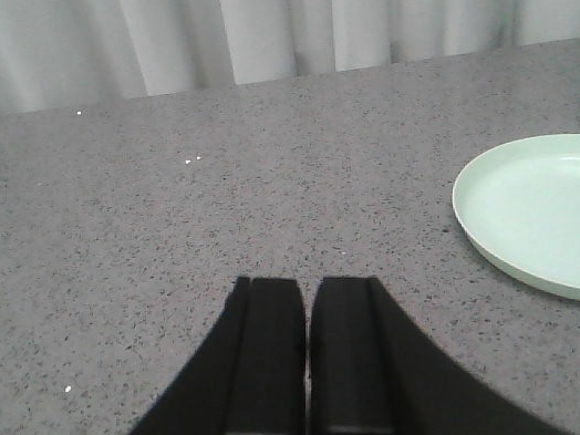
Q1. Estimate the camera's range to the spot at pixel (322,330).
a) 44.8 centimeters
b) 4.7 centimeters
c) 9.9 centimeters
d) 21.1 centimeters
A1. c) 9.9 centimeters

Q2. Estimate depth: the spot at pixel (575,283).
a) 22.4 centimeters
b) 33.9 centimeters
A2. b) 33.9 centimeters

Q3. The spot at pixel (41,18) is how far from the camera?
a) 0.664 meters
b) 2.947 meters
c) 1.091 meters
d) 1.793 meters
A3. a) 0.664 meters

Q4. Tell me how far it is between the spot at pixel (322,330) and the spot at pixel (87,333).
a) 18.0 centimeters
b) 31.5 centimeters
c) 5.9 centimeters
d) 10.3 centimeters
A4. b) 31.5 centimeters

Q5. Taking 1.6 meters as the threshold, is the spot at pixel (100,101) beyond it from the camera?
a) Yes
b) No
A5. b) No

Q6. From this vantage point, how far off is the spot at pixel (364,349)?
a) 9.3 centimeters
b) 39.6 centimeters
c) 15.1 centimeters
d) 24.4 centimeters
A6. a) 9.3 centimeters

